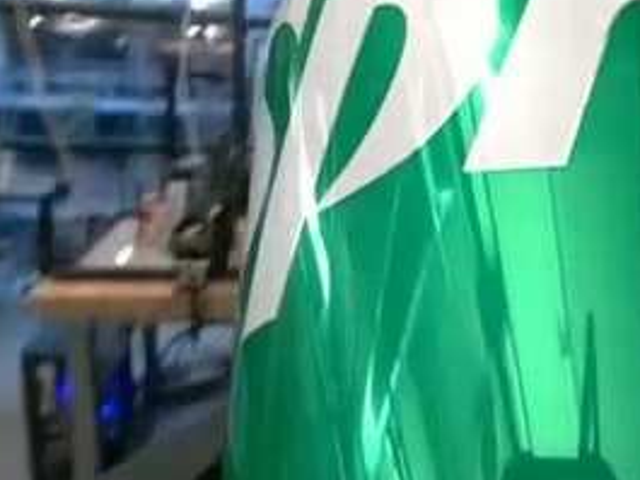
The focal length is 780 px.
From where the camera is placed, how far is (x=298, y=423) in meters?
0.07

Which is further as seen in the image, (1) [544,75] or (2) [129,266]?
(2) [129,266]

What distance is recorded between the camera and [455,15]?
81 mm

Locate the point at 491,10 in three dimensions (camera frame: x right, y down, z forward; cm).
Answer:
(1.8, -2.3, 8.0)

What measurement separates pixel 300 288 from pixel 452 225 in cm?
1.6

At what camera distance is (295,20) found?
3.73 inches

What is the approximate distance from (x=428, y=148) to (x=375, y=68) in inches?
0.46

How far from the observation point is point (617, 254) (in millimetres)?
67

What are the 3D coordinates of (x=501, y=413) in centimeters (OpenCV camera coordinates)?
(1.5, 1.5, 6.3)

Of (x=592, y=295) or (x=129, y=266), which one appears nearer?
(x=592, y=295)

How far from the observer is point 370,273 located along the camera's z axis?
0.07 metres

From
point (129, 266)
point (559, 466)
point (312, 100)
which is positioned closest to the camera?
point (559, 466)

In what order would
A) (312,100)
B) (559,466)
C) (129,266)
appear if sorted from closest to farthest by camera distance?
1. (559,466)
2. (312,100)
3. (129,266)

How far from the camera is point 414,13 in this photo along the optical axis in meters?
0.08

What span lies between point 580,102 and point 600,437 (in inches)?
1.27

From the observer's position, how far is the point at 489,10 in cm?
8.0

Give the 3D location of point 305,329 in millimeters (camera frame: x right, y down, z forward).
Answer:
(-1, 8, 74)

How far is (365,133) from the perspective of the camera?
79mm

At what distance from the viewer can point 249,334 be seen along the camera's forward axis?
8.2 cm

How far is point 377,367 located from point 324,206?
0.02m

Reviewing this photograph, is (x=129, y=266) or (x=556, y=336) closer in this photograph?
(x=556, y=336)
